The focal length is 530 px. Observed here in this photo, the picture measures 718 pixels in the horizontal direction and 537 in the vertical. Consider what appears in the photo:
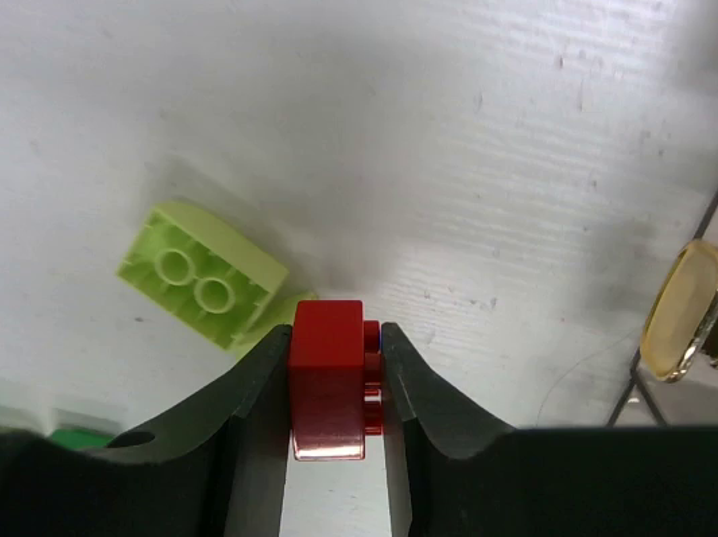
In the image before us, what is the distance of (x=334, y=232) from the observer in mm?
186

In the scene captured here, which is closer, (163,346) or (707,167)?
(707,167)

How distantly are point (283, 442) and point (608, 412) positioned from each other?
13.9 cm

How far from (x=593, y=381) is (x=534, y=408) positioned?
0.02m

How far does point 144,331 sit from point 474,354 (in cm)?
13.0

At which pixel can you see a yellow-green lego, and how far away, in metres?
(202, 275), 0.176 metres

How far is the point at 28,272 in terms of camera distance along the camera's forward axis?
0.21 meters

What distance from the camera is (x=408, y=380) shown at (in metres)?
0.10

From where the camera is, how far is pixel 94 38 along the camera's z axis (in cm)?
17.1

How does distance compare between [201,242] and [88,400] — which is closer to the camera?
[201,242]

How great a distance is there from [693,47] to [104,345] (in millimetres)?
231

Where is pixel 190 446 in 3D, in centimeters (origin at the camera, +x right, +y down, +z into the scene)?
(-2.2, 2.3, 6.8)

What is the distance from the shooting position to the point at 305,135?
17.4cm

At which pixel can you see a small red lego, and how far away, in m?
(329, 376), 0.126 m

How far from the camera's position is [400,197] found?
0.18 metres

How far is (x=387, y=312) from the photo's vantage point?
0.641 feet

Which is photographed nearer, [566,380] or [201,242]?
[201,242]

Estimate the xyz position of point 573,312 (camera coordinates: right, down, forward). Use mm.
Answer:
(75, 16, 186)

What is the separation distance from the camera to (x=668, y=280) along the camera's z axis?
15.3 cm
